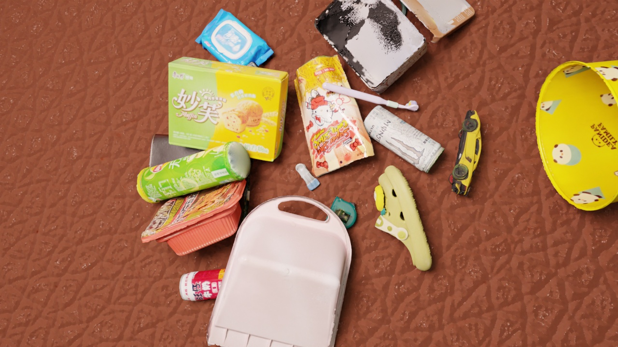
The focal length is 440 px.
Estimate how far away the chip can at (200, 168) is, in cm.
81.8
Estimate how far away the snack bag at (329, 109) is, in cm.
83.3
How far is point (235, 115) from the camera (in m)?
0.79
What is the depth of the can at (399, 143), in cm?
80.8
